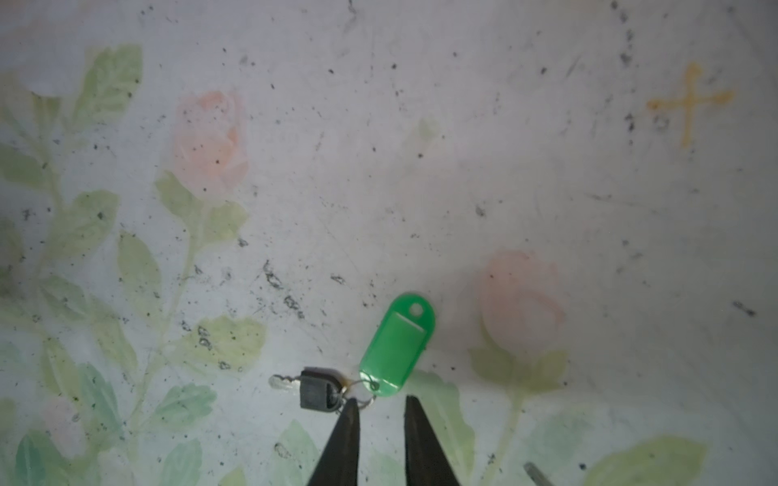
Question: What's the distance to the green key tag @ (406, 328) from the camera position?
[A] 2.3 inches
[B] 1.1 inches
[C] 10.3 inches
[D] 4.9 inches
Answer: [D]

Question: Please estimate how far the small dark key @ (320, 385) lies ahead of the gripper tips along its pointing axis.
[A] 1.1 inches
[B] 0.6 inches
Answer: [A]

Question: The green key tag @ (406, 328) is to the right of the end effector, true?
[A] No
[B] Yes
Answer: [B]

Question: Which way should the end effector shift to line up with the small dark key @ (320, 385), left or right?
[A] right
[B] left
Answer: [B]

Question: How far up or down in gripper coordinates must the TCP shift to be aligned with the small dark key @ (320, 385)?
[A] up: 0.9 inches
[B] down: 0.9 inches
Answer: [B]

